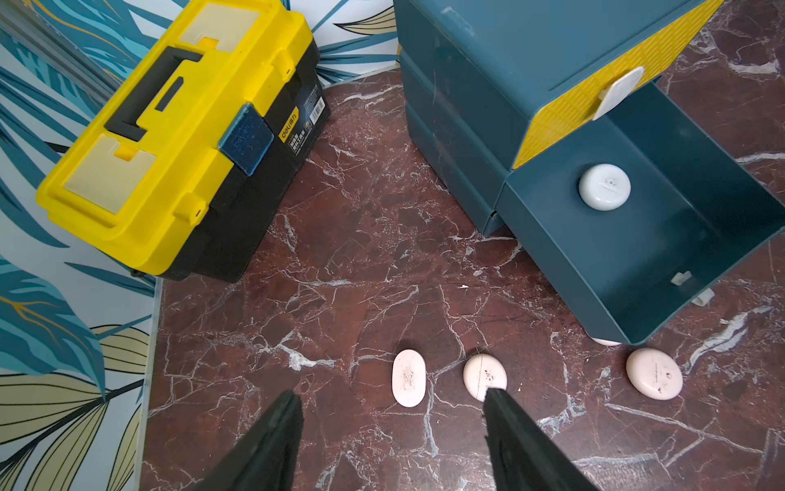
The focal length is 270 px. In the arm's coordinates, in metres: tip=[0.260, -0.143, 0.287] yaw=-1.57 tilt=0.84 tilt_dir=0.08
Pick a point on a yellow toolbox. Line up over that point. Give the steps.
Yellow toolbox: at (167, 185)
Going straight down, the gripper lands at: (412, 369)
Offset right in the picture ≈ -0.245 m
Offset up in the picture ≈ 0.170 m
Picture right, in the arm's axes = (cos(yaw), sin(yaw)) = (cos(-1.57), sin(-1.57)) = (0.001, -1.000)
Picture up, in the arm's axes = (-sin(yaw), cos(yaw)) = (1.000, 0.001)
Move = offset right * picture right + offset up * picture up = -0.245 * (0.001, -1.000) + 0.170 * (1.000, 0.001) = (0.170, 0.245) m
New position = tip + move = (0.260, -0.143) + (0.170, 0.245) = (0.430, 0.102) m
Distance to move = sqrt(0.170^2 + 0.245^2) = 0.298 m
Lined up already (within 0.02 m)? 0.298 >= 0.02, so no
